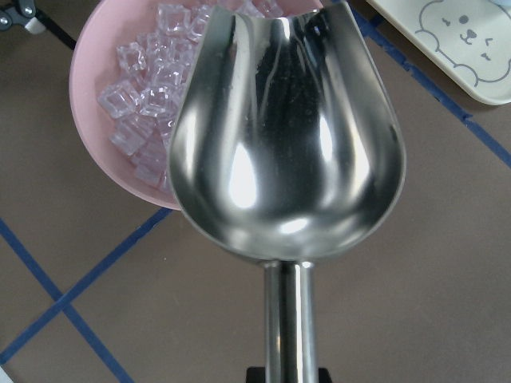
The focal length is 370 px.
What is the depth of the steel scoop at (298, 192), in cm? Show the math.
Real size ≈ 8.0 cm
Edges: (178, 200), (401, 186)
Size in the image = √((401 − 178)² + (200 − 186)²) = 223 px
Distance = focal length × real size ÷ size in the image = 370 × 8.0 ÷ 223 = 13.3 cm
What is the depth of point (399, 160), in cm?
13.4
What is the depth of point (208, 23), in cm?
13.9
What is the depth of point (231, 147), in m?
0.13
